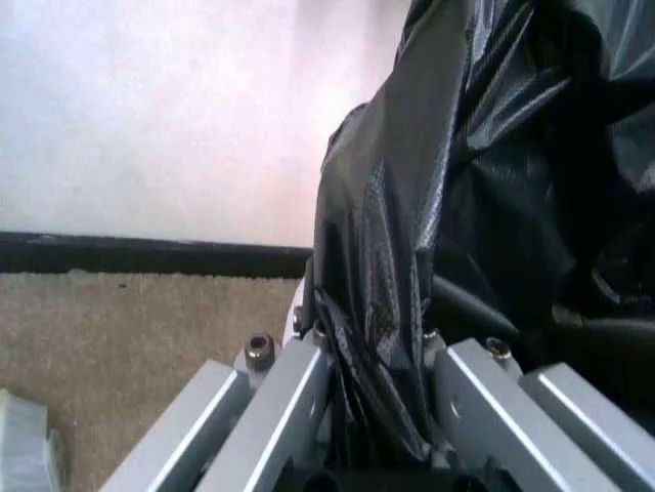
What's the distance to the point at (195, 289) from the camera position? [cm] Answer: 47.1
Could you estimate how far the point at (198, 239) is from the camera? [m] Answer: 0.450
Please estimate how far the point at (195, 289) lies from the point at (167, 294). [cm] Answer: 3.7
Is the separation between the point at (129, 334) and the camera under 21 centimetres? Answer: Nope
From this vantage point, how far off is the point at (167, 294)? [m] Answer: 0.453
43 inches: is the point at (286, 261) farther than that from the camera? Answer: Nope
